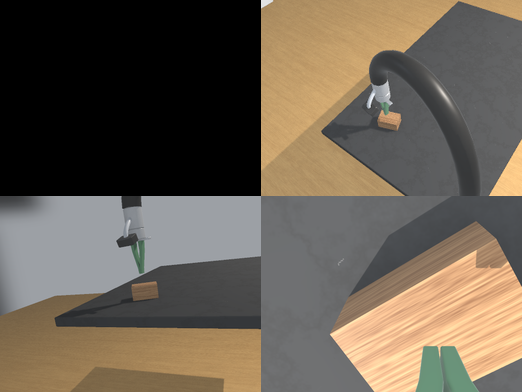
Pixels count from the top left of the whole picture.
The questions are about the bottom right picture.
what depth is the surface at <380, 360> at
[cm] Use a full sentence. From the lens, the surface at <380, 360> is about 16.0 cm away.
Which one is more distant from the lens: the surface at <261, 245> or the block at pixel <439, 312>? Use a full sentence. Between the block at pixel <439, 312> and the surface at <261, 245>, the one that lies farther from the camera is the surface at <261, 245>.
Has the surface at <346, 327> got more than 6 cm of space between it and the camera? yep
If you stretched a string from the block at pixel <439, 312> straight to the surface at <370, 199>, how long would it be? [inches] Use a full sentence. The straight-line distance between the block at pixel <439, 312> and the surface at <370, 199> is 2.9 in.
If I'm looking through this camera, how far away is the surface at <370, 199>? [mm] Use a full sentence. Seen from the camera, the surface at <370, 199> lies at a depth of 179 mm.
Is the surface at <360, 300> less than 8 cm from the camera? nope
